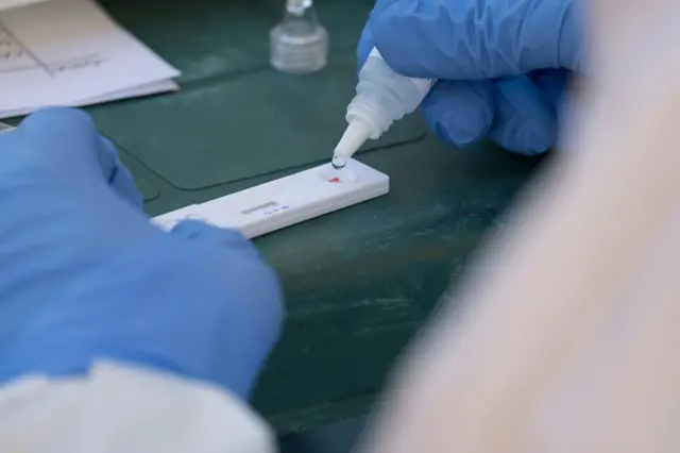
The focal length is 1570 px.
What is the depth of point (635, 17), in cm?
21.7
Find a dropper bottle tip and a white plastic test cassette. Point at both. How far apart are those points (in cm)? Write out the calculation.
Dropper bottle tip: at (350, 143), depth ≈ 38.7 cm
White plastic test cassette: at (286, 199), depth ≈ 37.4 cm
Offset across the image ≈ 2.1 cm
Depth offset = 38.7 - 37.4 = 1.3 cm
Distance = √(offset across the image² + depth offset²) = √(2.1² + 1.3²) = 2.5 cm
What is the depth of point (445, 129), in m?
0.391
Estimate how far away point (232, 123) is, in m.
0.417
